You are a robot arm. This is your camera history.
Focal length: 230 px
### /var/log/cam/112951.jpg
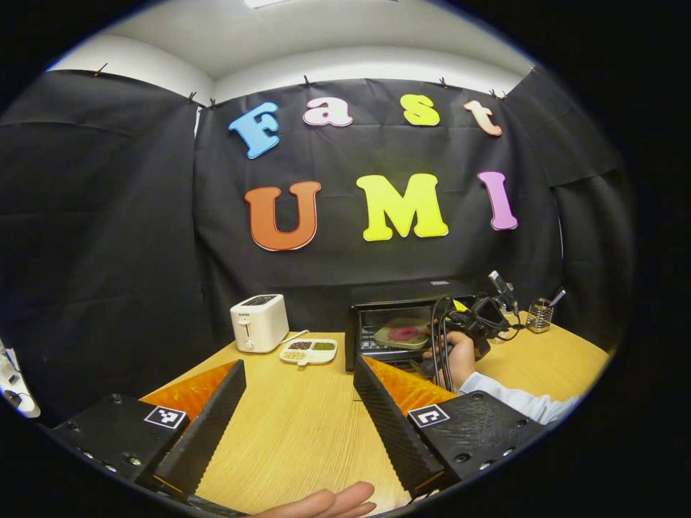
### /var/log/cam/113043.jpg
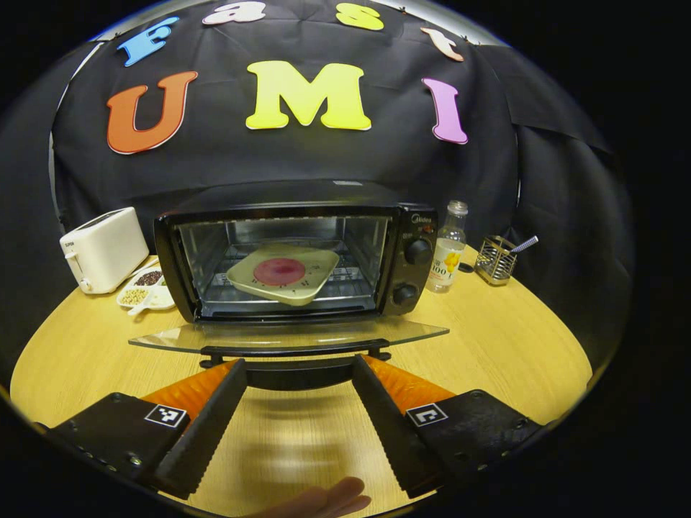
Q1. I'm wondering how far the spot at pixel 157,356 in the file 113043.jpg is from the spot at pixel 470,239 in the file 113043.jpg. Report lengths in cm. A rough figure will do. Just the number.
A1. 98

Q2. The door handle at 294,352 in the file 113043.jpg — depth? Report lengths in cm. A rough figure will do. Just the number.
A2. 14

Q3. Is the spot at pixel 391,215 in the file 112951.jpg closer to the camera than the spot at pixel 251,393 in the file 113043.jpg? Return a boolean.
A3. false

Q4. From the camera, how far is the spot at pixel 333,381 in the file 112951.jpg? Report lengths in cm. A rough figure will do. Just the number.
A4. 45

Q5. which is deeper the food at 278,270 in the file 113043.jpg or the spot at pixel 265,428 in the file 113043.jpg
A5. food at 278,270 in the file 113043.jpg

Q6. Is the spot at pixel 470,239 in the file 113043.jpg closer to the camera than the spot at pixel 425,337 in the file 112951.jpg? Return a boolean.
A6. false

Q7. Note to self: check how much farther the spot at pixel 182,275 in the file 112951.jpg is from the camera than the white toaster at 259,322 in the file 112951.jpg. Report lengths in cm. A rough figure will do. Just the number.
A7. 14

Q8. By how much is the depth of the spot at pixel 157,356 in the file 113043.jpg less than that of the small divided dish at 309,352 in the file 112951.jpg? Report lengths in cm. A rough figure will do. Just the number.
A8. 36

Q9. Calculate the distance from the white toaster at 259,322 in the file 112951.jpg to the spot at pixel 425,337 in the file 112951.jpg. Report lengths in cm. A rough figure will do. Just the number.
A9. 43

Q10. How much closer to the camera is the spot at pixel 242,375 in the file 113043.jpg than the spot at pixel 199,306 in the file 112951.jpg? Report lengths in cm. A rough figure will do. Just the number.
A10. 64

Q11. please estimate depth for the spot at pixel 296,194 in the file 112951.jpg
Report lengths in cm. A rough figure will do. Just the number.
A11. 85

